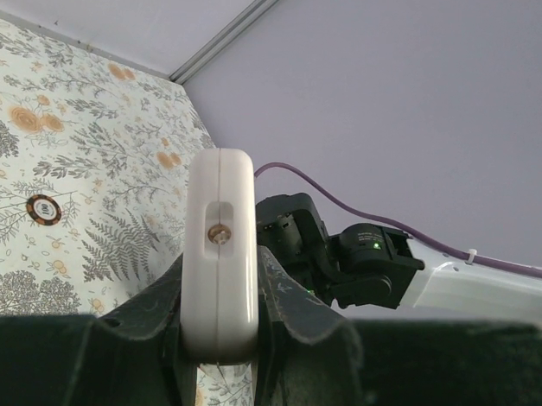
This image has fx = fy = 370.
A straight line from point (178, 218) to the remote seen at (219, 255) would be 21.6 in long.
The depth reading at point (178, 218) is 24.3 in.
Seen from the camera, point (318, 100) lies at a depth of 33.4 in.
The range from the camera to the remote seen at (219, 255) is 3.4 in.
